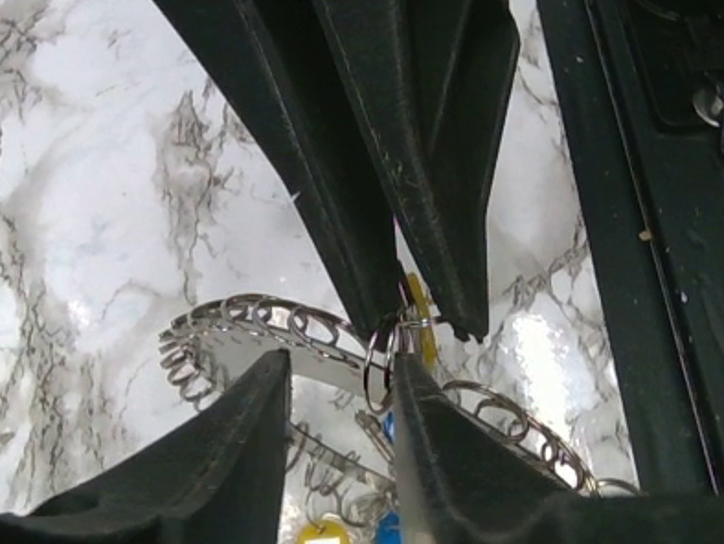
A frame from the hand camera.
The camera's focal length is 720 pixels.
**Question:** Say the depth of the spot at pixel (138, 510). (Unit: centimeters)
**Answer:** about 7.2 cm

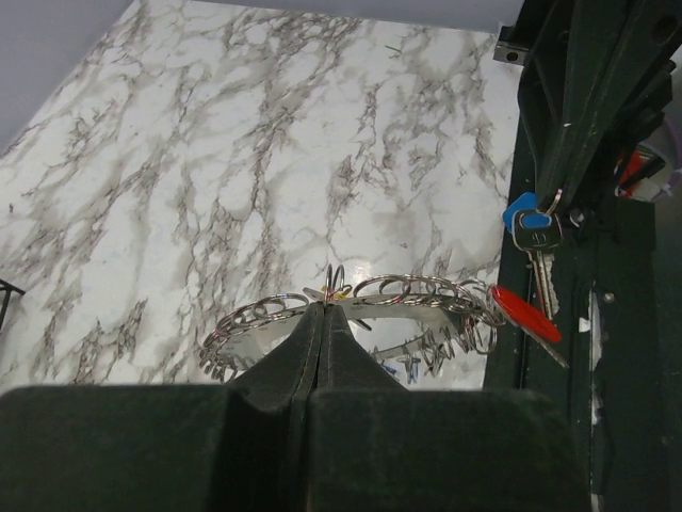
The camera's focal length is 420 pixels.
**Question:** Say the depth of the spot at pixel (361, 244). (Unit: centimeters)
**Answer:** about 49.0 cm

